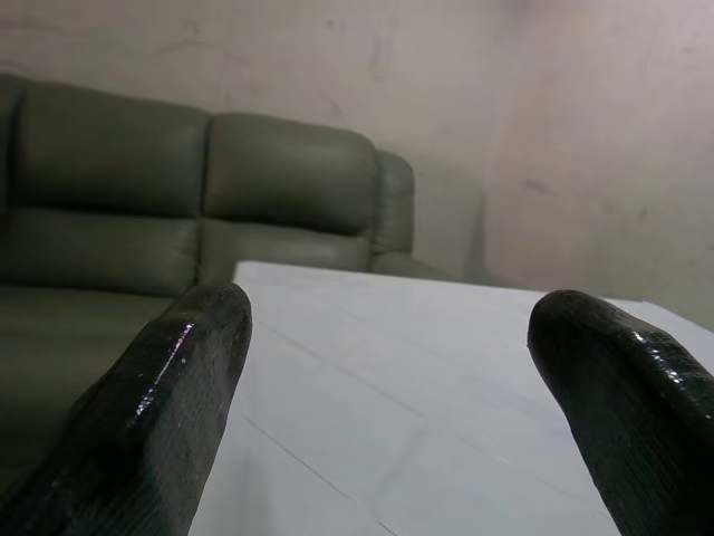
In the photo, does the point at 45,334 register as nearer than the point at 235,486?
No

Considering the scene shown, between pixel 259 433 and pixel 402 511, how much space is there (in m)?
0.10

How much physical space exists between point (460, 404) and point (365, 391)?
81 mm

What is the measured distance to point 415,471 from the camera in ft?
0.94

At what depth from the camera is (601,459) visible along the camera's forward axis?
7.8 cm

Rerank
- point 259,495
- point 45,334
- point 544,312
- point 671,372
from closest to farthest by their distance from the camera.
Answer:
1. point 671,372
2. point 544,312
3. point 259,495
4. point 45,334

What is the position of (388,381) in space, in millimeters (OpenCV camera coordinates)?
(21, 100, 397)

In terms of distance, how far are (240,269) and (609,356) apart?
629 mm

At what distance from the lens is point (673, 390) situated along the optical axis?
0.06 meters

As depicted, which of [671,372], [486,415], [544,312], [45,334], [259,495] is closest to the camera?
[671,372]

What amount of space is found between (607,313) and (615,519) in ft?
0.11

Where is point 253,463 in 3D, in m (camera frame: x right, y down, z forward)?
(-0.064, 0.115, 0.264)

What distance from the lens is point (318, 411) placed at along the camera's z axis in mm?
331

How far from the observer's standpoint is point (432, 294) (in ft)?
2.47

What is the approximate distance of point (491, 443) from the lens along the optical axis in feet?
1.09

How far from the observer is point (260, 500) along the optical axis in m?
0.24

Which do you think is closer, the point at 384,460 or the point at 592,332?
the point at 592,332

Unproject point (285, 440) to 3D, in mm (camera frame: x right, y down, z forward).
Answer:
(-51, 111, 291)

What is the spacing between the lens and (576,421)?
8.6cm

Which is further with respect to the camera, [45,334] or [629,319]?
[45,334]

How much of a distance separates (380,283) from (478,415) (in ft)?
1.36

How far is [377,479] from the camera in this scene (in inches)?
10.71
